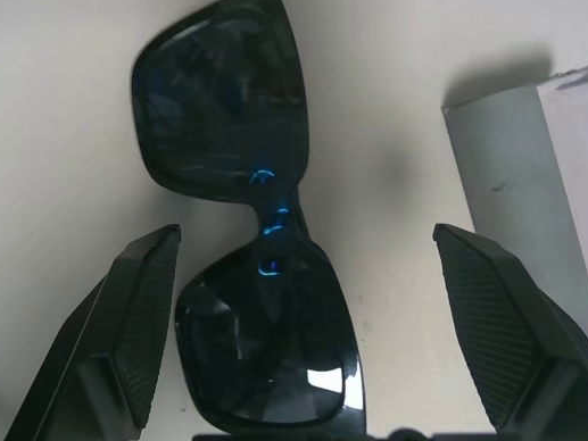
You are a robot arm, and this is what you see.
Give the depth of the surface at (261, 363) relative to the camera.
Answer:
13.1 centimetres
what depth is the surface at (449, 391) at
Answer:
16.8 centimetres
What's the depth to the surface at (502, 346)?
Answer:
9.3 centimetres
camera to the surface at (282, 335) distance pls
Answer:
13.0 centimetres
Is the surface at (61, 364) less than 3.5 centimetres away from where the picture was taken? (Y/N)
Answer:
N
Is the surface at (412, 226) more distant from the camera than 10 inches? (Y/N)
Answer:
N
